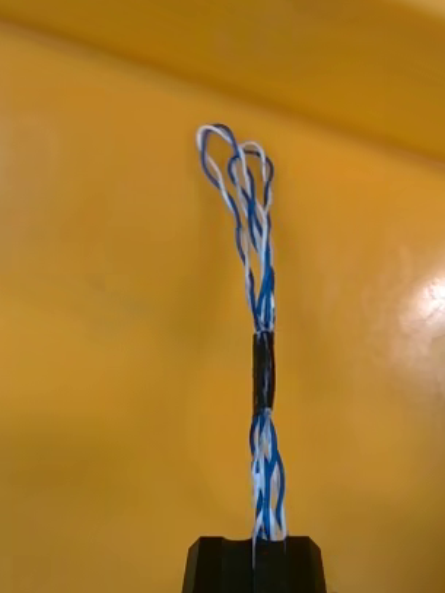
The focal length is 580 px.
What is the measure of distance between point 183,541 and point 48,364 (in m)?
0.060

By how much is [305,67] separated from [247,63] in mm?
16

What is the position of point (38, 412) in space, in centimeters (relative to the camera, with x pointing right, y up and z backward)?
(-4.9, -3.1, -15.7)

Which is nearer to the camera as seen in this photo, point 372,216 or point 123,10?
point 123,10

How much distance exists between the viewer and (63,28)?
5.80 inches

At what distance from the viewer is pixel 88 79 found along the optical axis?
0.156 meters

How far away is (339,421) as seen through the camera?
0.531ft

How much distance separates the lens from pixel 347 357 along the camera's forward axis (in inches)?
6.37

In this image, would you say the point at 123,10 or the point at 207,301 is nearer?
the point at 123,10

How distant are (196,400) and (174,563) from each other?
0.146ft

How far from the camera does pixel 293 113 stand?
0.156 metres

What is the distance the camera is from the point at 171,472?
0.524 feet

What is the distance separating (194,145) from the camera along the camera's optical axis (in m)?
0.158

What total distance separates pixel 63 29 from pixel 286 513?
5.63 inches

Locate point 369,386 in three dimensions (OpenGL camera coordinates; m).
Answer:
(0.042, -0.025, -0.162)

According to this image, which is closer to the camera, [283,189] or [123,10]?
[123,10]

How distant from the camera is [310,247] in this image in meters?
0.160

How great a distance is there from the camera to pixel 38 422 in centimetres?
15.7

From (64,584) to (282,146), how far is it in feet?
0.435

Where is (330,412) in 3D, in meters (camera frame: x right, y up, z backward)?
(0.030, -0.033, -0.162)
